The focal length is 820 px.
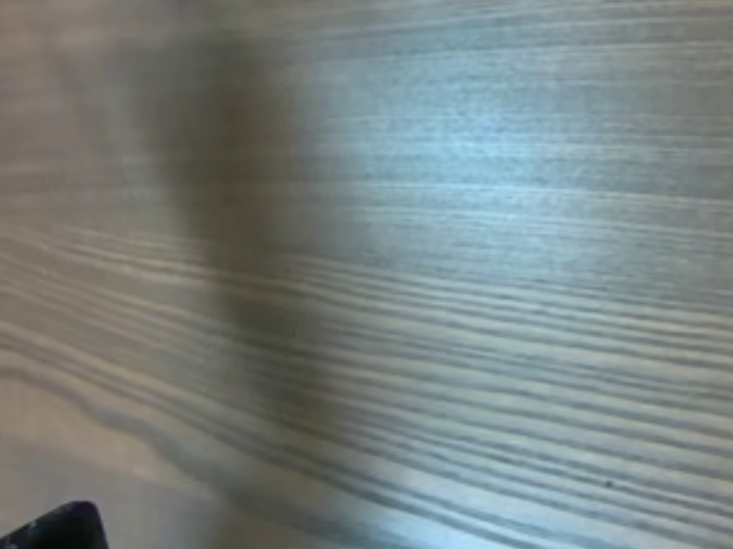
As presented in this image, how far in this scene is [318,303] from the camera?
44.6 centimetres

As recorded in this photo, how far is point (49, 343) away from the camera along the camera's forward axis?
603mm

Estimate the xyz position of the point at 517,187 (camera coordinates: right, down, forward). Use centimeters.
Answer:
(7.0, -4.0, 36.9)

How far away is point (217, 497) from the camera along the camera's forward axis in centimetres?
49.5

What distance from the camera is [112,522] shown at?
557 mm

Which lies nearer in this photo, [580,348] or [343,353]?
[580,348]

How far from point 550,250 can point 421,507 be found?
14.2cm

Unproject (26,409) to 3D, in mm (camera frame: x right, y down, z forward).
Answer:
(-230, 93, 620)

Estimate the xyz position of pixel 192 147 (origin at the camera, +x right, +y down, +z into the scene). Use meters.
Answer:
(-0.101, -0.076, 0.512)

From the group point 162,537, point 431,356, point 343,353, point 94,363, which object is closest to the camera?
point 431,356

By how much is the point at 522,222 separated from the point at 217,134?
21.1cm

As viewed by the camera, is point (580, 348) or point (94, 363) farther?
point (94, 363)

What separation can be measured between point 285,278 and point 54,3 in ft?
0.965

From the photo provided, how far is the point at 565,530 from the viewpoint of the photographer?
13.86 inches

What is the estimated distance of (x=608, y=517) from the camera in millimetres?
339

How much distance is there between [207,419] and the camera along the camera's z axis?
1.642 feet

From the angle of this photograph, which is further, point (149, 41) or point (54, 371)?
point (54, 371)

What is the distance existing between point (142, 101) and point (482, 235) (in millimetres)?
268

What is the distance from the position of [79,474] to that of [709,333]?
1.415 feet

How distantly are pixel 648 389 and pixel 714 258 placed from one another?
0.201ft

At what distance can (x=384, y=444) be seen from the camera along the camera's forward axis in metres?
0.417

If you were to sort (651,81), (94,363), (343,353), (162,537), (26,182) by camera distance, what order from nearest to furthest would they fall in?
(651,81)
(343,353)
(162,537)
(94,363)
(26,182)

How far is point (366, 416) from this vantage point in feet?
1.392
